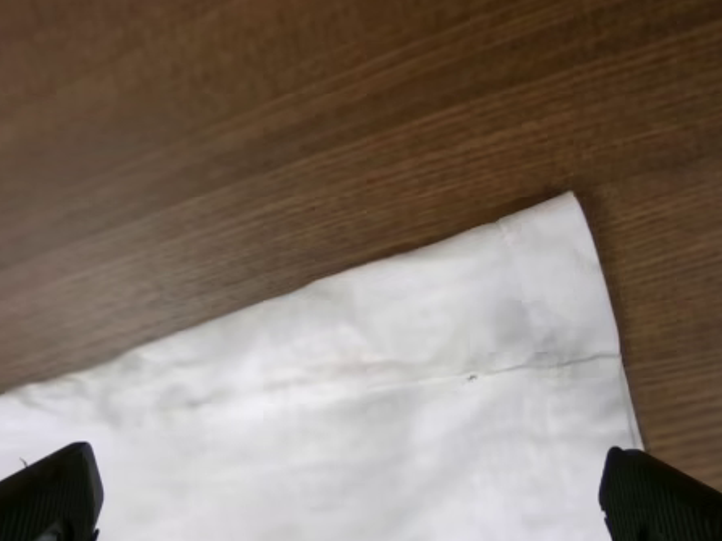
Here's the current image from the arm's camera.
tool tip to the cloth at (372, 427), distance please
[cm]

Approx. 10.3 centimeters.

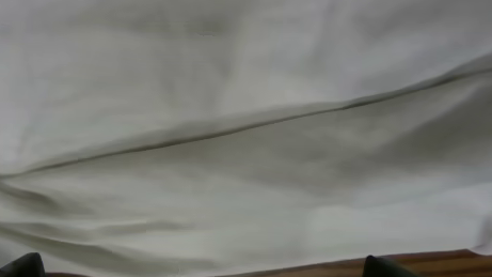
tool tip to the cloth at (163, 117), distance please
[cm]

Approx. 10.6 centimeters.

